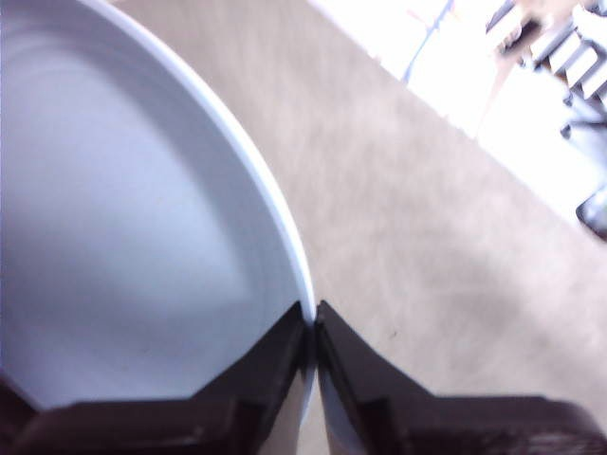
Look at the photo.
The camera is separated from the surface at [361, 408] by 6.9 cm.
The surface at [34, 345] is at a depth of 18.1 cm.
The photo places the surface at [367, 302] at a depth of 43.4 cm.
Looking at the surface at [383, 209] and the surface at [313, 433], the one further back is the surface at [383, 209].
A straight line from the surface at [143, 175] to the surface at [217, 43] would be 47.8 cm long.
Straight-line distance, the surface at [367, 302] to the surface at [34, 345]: 30.8 cm.
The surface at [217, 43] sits 56.2 cm from the camera.
